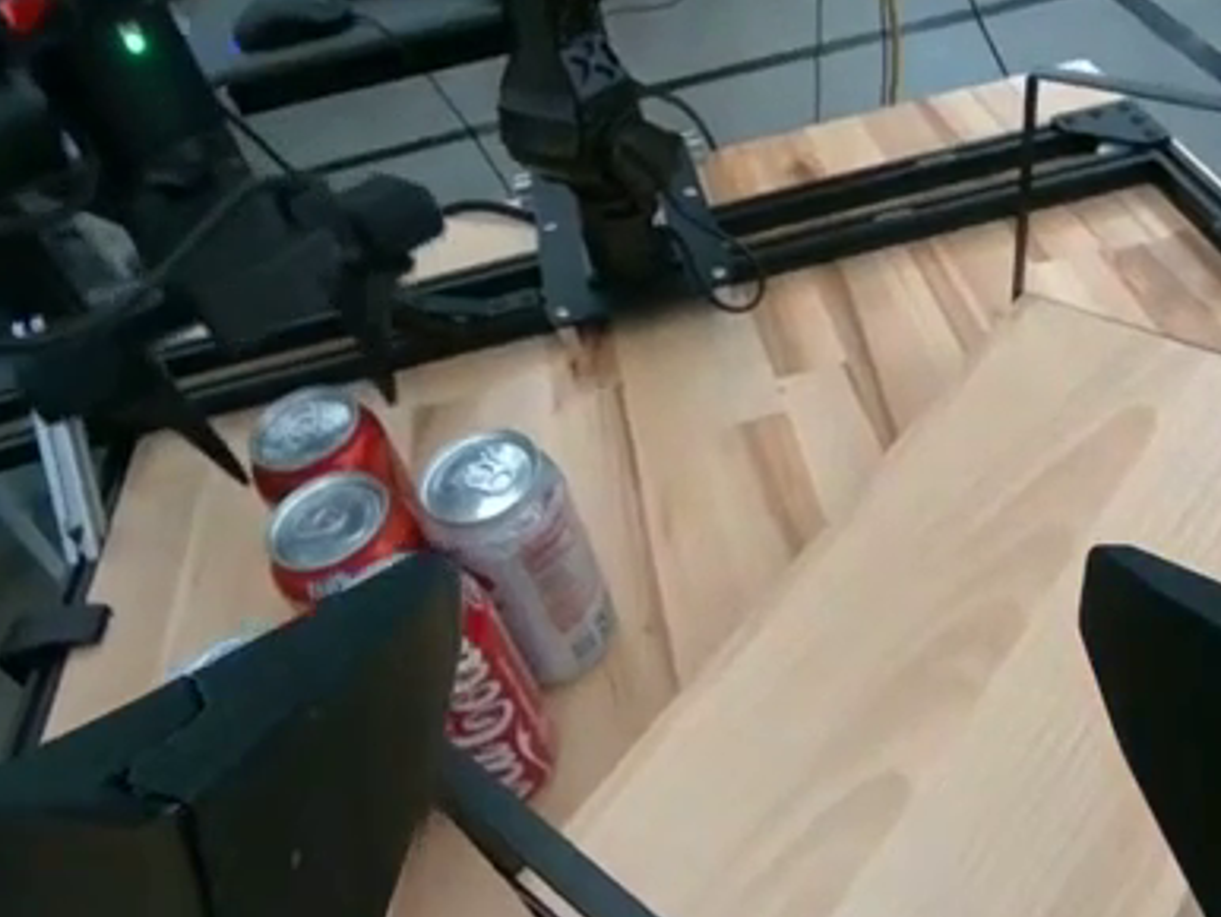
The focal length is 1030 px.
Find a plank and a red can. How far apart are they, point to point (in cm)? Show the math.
Plank: at (811, 814), depth ≈ 39.1 cm
Red can: at (340, 526), depth ≈ 43.6 cm
Difference in the image plane ≈ 22.1 cm
Depth difference = 43.6 - 39.1 = 4.5 cm
Straight-line distance = sqrt(difference in the image plane^2 + depth difference^2) = sqrt(22.1^2 + 4.5^2) = 22.6 cm
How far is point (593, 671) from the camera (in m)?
0.506
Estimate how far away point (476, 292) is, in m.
0.732
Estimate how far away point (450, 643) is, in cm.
10.3
